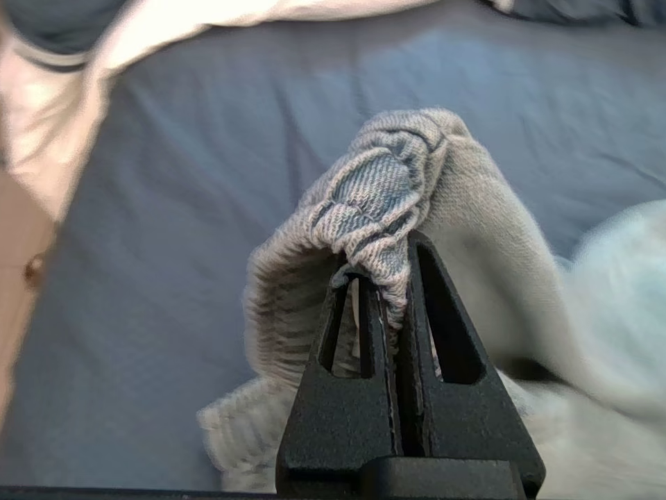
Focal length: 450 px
### Is the surface at (106, 172) located more distant from the camera compared to the surface at (29, 380)? Write 1 for yes and 0 for no.
1

### What is the distance between the camera and the surface at (499, 64)? No need to be exact.
The depth is 48 centimetres.

### In this photo, does the surface at (116, 295) lie less than 20 centimetres from the point the shot was taken from? Write 1 for yes and 0 for no.
0

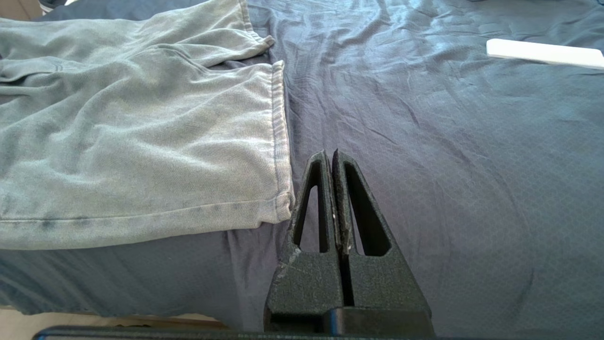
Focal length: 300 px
### Is the surface at (316, 124) located more distant from the camera compared to the surface at (152, 172)? Write 1 for yes and 0 for no.
1

### What is the distance between the camera and the surface at (127, 161)? No need to be exact.
The depth is 36 centimetres.

### In this photo, does the surface at (480, 146) lie less than 25 centimetres from the point the shot was taken from? Write 1 for yes and 0 for no.
0

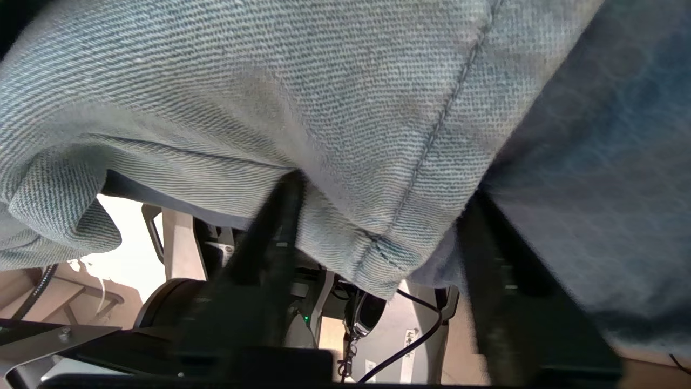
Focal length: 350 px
### Is the surface at (105, 339) located more distant from the camera compared to the surface at (63, 198)? Write 1 for yes and 0 for no.
1

### What is the distance between the camera and the surface at (191, 242)? No need to be exact.
The depth is 66 centimetres.

### In this photo, does the surface at (639, 106) lie less than 4.2 centimetres from the point the shot was taken from? Write 1 for yes and 0 for no.
0

